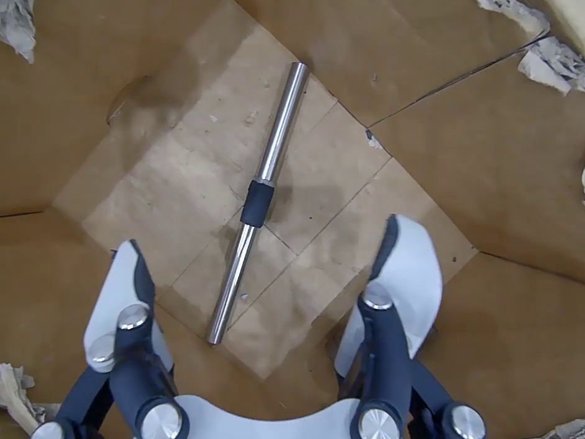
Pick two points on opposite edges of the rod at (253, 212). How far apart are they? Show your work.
Physical span: about 23.1 cm
Edge pixels: (214, 344), (299, 62)
Span in pixels = sqrt((299 - 214)^2 + (344 - 62)^2) = 295 px
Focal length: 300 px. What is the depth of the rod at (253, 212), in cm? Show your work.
Distance = focal length * physical span / span in pixels = 300 * 23.1 / 295 = 23.5 cm
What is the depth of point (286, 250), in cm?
24.4
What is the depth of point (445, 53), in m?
0.116
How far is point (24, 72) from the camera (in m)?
0.127
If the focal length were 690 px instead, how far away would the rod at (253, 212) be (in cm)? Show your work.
Distance = focal length * physical span / span in pixels = 690 * 23.1 / 295 = 54.0 cm
